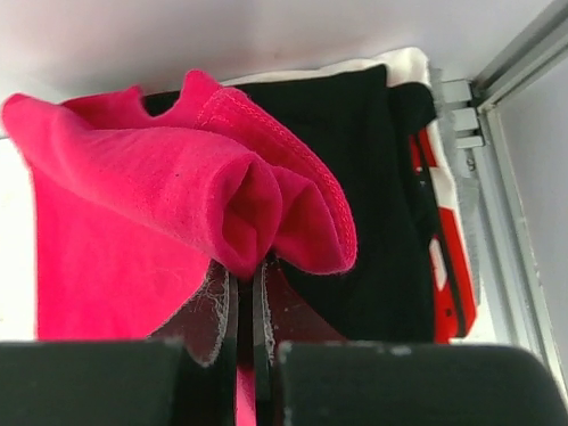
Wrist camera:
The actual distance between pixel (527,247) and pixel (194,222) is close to 409 millimeters.
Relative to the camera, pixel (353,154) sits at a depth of 323 millimeters.
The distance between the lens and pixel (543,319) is 423 millimeters.
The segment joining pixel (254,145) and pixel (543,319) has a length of 384 millimeters.
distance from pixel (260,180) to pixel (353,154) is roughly 210 millimeters
